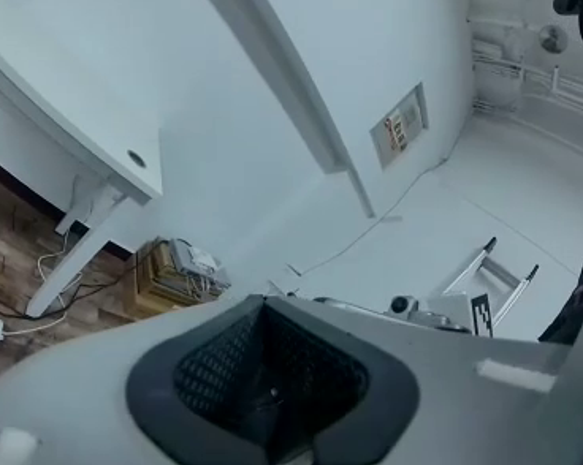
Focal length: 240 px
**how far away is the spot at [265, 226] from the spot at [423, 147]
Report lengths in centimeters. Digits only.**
143.8

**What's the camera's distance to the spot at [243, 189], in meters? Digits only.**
1.343

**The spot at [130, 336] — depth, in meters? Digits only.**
0.072

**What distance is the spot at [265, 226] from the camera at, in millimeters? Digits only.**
1609

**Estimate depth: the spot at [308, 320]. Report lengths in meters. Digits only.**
0.095

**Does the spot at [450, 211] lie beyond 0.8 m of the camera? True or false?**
True

